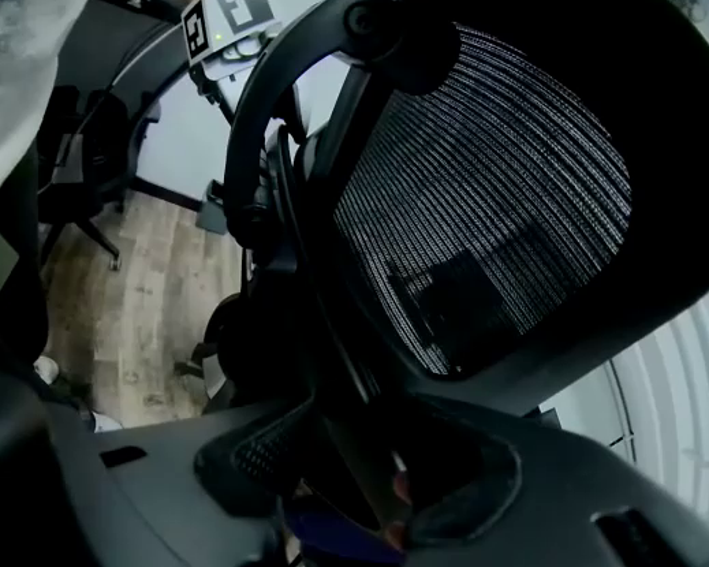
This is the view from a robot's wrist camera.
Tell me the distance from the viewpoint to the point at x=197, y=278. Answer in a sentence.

Relative to the camera, the point at x=197, y=278 sits at a depth of 102.7 cm.

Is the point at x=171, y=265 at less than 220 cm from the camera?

yes

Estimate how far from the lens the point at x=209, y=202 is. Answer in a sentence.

The point at x=209, y=202 is at a depth of 107.8 cm.

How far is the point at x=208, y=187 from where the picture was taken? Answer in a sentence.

Relative to the camera, the point at x=208, y=187 sits at a depth of 107.6 cm.

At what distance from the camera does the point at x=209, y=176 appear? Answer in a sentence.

The range from the camera to the point at x=209, y=176 is 107.9 cm.

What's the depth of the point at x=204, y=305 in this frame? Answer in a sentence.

From where the picture was taken, the point at x=204, y=305 is about 98.3 cm away.

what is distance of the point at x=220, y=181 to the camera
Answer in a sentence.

In this image, the depth of the point at x=220, y=181 is roughly 113.4 cm.

